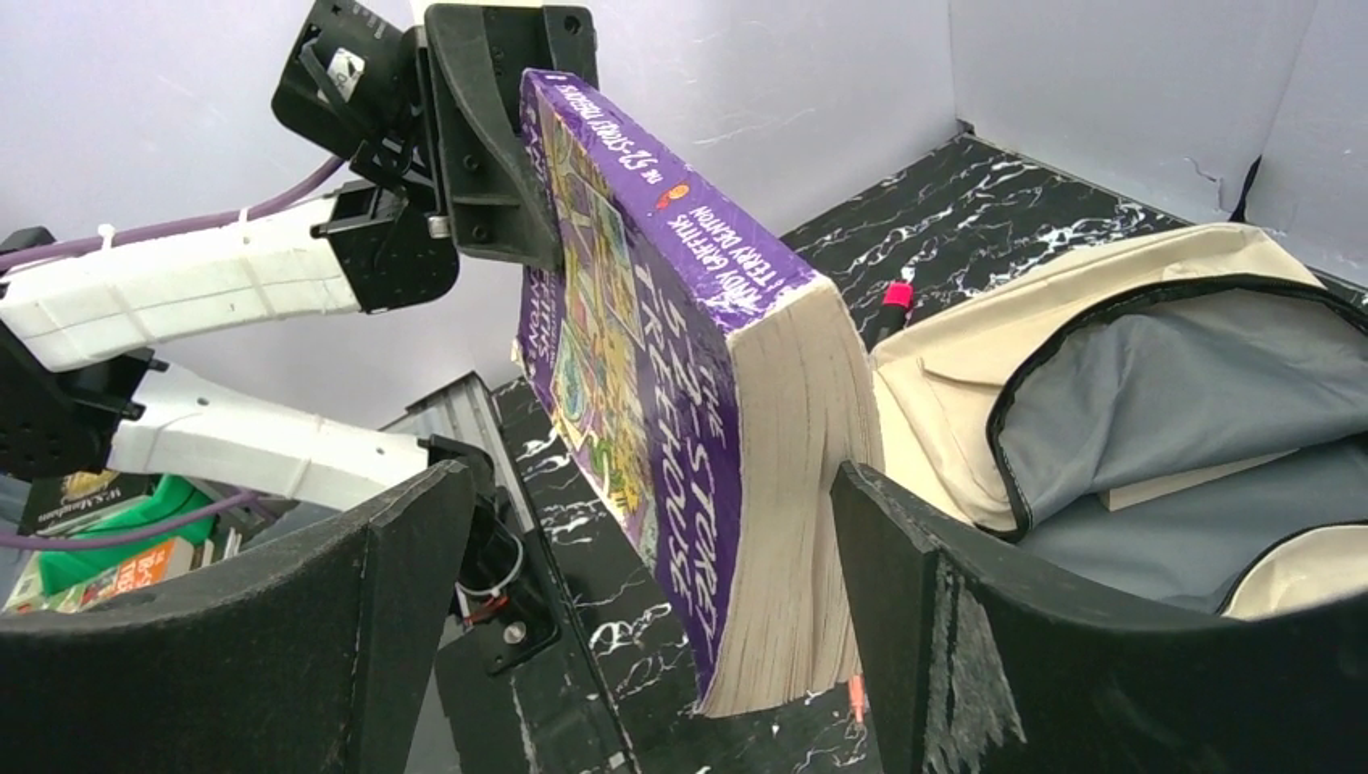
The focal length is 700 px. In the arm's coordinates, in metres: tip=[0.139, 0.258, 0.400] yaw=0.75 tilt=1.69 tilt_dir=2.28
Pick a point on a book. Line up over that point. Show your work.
Book: at (691, 350)
Where the gripper would land: (699, 567)
Offset right in the picture ≈ 0.016 m
Offset up in the picture ≈ 0.017 m
Picture right, in the arm's axes = (cos(yaw), sin(yaw)) = (cos(0.75), sin(0.75)) = (0.732, 0.682)
Picture up, in the arm's axes = (-sin(yaw), cos(yaw)) = (-0.682, 0.732)
Move = offset right · picture right + offset up · picture up = 0.016 · (0.732, 0.682) + 0.017 · (-0.682, 0.732) = (0.000, 0.023) m
Goal = tip + move = (0.139, 0.258) + (0.000, 0.023) = (0.139, 0.281) m
Length of the move = √(0.000² + 0.023²) = 0.023 m
Already lined up (within 0.02 m)? 0.023 ≥ 0.02, so no
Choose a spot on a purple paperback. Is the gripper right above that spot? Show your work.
Purple paperback: at (676, 273)
Where the gripper would land: (699, 567)
Offset right in the picture ≈ 0.018 m (measured in the arm's xy plane; from this camera angle, the point appears left of the landing spot)
Offset up in the picture ≈ 0.023 m
Picture right, in the arm's axes = (cos(yaw), sin(yaw)) = (cos(0.75), sin(0.75)) = (0.732, 0.682)
Picture up, in the arm's axes = (-sin(yaw), cos(yaw)) = (-0.682, 0.732)
Move = offset right · picture right + offset up · picture up = 0.018 · (0.732, 0.682) + 0.023 · (-0.682, 0.732) = (-0.003, 0.029) m
Goal = tip + move = (0.139, 0.258) + (-0.003, 0.029) = (0.136, 0.287) m
Length of the move = √((-0.003)² + 0.029²) = 0.029 m
Lined up (within 0.02 m)? 0.029 ≥ 0.02, so no
